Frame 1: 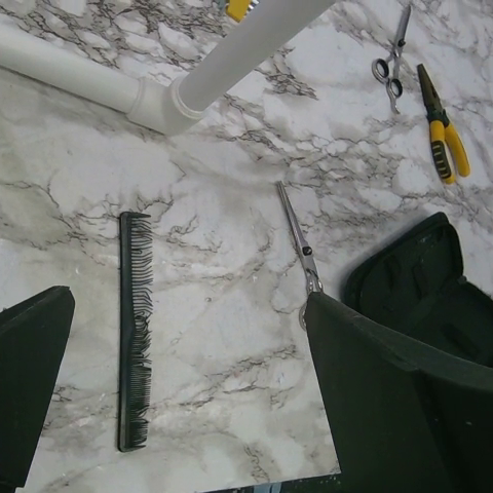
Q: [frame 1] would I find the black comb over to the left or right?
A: Left
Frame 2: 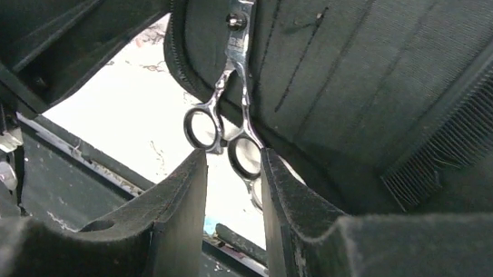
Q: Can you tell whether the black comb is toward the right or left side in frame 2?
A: Right
